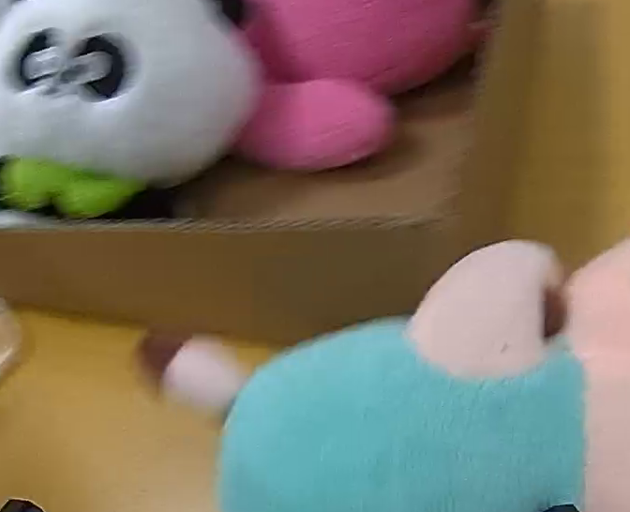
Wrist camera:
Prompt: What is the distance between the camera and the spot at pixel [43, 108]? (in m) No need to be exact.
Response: 0.25 m.

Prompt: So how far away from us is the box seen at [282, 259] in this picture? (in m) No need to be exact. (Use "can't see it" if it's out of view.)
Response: 0.19 m.

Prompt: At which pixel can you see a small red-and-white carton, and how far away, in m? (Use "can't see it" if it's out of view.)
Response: can't see it

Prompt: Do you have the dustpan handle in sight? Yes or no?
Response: No.

